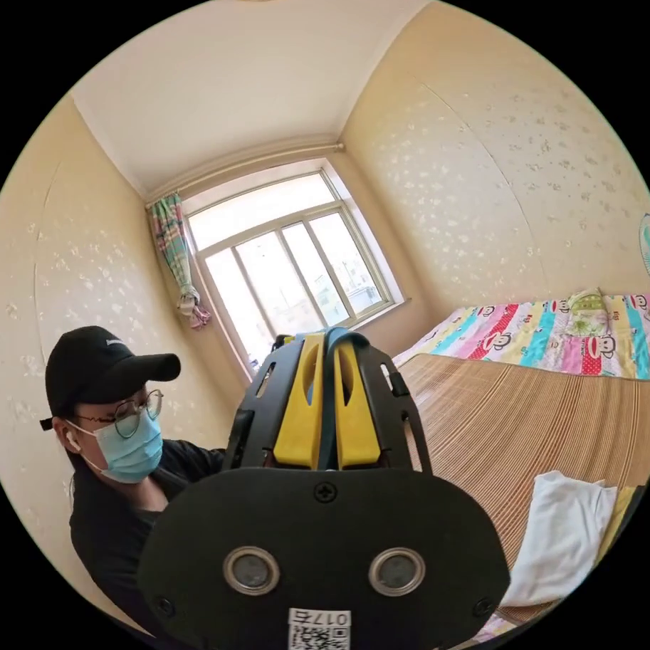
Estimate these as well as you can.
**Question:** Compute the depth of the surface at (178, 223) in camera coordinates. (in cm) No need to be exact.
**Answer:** The surface at (178, 223) sits about 122 cm away.

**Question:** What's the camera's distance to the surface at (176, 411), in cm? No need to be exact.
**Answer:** Looks like 76 cm.

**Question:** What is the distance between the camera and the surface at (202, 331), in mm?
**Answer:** Estimated at 1383 mm.

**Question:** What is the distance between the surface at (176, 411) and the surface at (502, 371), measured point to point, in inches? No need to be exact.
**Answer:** Straight line: 59 in.

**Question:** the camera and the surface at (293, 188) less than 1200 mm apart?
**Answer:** no

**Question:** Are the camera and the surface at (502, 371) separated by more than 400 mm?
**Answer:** yes

